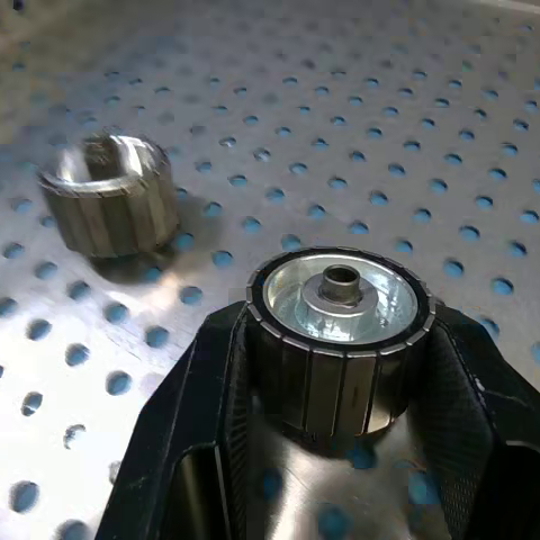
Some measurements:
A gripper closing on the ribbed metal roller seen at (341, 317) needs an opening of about 0.032 m.
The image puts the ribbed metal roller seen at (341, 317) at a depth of 0.083 m.
